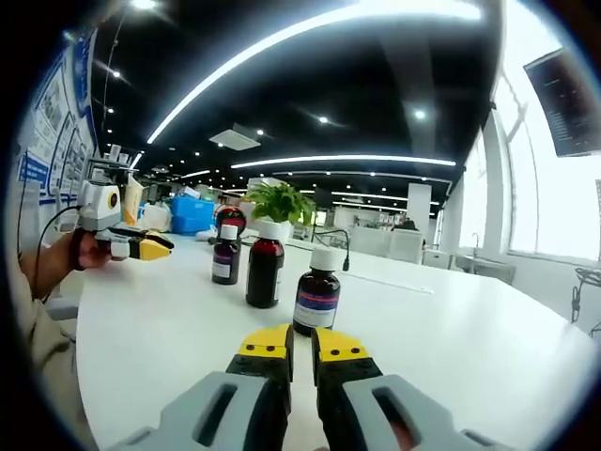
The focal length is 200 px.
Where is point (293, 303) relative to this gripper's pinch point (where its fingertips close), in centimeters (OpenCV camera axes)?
(-3.6, 5.4, 16.3)

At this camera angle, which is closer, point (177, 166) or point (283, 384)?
point (283, 384)

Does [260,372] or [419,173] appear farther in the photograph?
[419,173]

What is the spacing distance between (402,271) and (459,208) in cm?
403.4

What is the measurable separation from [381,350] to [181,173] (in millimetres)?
6791

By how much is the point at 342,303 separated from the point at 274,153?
16.067ft

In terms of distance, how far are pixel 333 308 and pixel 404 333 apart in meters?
0.11

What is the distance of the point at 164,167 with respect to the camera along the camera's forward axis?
509.4 cm

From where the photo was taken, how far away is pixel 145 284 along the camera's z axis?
21.7cm

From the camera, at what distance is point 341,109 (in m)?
2.75

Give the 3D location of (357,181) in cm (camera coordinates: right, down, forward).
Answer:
(129.2, -136.2, 515.5)

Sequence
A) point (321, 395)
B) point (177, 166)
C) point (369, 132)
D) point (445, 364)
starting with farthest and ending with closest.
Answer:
point (177, 166) → point (369, 132) → point (445, 364) → point (321, 395)

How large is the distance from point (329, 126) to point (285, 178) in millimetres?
2510

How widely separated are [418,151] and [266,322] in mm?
4211

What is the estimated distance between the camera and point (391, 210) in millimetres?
4954

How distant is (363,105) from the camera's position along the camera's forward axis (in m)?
2.54

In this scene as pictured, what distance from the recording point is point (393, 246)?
3.787 feet

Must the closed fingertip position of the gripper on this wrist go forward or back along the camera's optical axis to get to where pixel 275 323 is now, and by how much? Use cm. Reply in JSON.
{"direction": "forward", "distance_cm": 9.0}

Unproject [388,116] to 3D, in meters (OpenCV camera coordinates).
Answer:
(1.283, -1.878, 2.658)

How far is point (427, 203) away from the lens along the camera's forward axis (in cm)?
457.8

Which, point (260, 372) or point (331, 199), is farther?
point (331, 199)

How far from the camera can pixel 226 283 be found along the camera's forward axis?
30.6 cm

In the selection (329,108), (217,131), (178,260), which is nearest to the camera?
(178,260)

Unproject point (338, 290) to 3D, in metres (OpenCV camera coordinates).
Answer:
(0.031, 0.063, 0.203)

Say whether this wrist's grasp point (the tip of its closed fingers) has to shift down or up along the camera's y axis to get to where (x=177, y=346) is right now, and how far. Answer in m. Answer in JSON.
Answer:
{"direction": "down", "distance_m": 0.047}

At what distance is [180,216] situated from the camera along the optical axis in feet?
2.16

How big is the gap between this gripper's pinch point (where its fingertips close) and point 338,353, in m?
0.05
